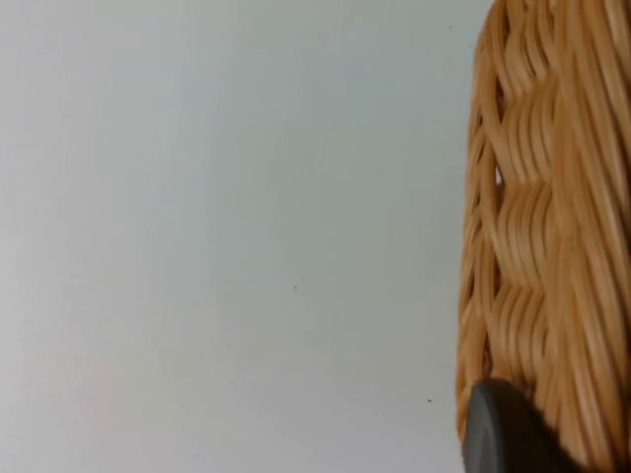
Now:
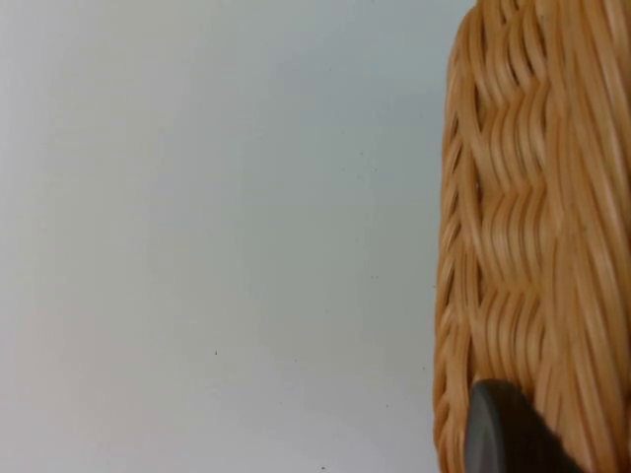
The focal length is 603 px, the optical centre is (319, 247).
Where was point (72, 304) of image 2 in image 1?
[145, 251]
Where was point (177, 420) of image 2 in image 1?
[267, 357]
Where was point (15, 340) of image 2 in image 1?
[97, 292]
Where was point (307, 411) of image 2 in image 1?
[407, 338]
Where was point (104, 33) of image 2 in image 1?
out of view
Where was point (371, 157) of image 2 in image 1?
[458, 29]
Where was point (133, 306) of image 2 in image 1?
[205, 246]
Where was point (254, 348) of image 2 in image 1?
[340, 275]
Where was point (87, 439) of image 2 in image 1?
[180, 382]
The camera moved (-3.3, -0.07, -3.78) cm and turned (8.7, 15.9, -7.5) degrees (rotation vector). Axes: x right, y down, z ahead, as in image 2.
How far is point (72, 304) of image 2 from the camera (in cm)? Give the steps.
Match in image 1: (145, 251)
Lens distortion: small
Corrected for the turn = (145, 251) rotated by (-8.7, -15.9, 7.5) degrees = (-66, 312)
Disparity in x = -66 - 72 = -138 px
Pixels from centre = -66 - 319 = -385 px
Depth = (focal length * move right - pixels from centre * move ahead) / disparity = (603 * (-3.3) - (-385) * (-3.78)) / (-138) = (-1989.9 - 1455.3) / (-138) = -3445.2 / (-138) = 25.0 cm
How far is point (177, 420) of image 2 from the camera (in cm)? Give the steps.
Match in image 1: (267, 357)
Lens distortion: small
Corrected for the turn = (267, 357) rotated by (-8.7, -15.9, 7.5) degrees = (61, 446)
Disparity in x = 61 - 177 = -116 px
Pixels from centre = 61 - 319 = -258 px
Depth = (focal length * move right - pixels from centre * move ahead) / disparity = (603 * (-3.3) - (-258) * (-3.78)) / (-116) = (-1989.9 - 975.24) / (-116) = -2965.14 / (-116) = 25.6 cm
